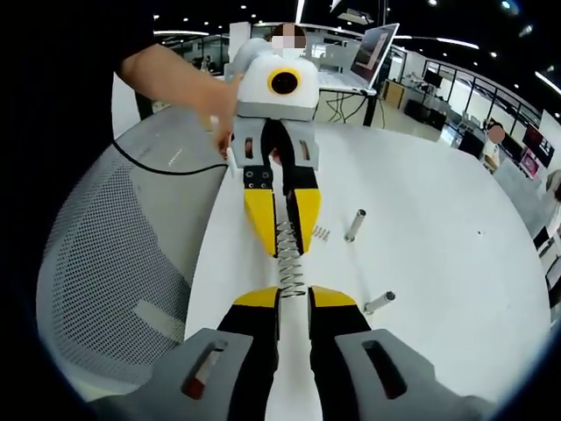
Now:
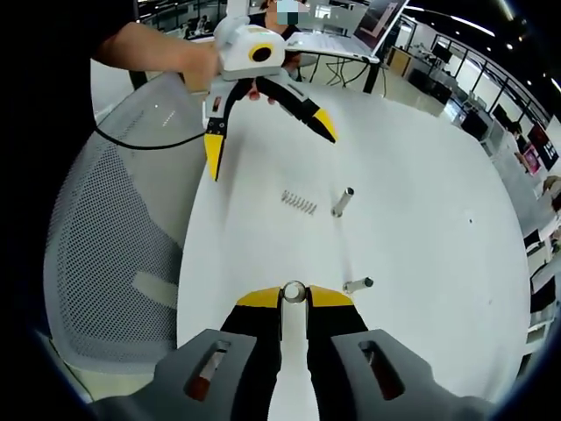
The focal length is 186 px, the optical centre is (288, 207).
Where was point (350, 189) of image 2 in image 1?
[361, 211]
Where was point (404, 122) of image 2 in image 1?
[405, 150]
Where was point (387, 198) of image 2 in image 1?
[397, 221]
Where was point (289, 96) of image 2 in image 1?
moved
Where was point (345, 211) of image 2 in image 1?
[358, 235]
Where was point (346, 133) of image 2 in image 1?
[352, 164]
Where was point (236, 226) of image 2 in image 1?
[249, 254]
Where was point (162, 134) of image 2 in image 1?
[176, 161]
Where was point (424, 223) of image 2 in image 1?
[435, 241]
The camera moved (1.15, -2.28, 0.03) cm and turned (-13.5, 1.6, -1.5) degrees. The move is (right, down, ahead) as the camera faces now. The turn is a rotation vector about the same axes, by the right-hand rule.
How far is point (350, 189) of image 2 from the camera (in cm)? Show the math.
Same point in image 1: (361, 211)
Lens distortion: small
Corrected for the turn = (361, 211) rotated by (13.5, -1.6, 1.5) degrees = (357, 169)
Shift in y = 169 - 189 = -20 px
Pixels from centre = 169 - 207 = -38 px
Depth = (focal length · move down - pixels from centre · move ahead) / shift = (186 · (-2.28) - (-38) · 0.03) / (-20) = (-424.08 - (-1.14)) / (-20) = -422.94 / (-20) = 21.1 cm
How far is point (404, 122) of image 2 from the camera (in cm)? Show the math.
Same point in image 1: (405, 150)
Lens distortion: too large to triangulate
Estimated depth ≈ 45.1 cm
